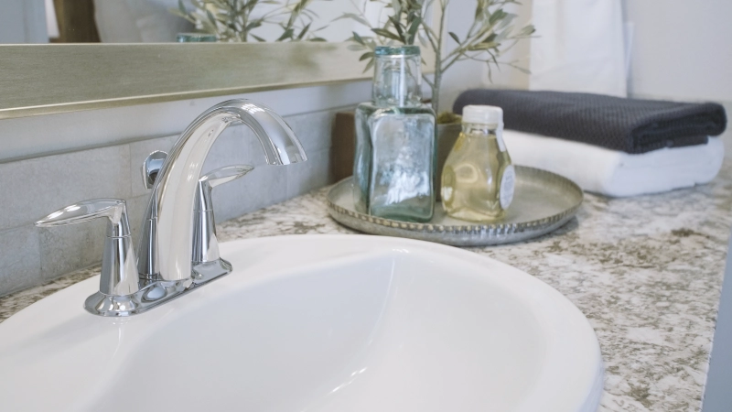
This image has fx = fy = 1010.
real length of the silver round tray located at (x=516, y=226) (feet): 1
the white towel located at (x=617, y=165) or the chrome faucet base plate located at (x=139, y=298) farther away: white towel
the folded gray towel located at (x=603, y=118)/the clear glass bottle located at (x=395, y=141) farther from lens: folded gray towel
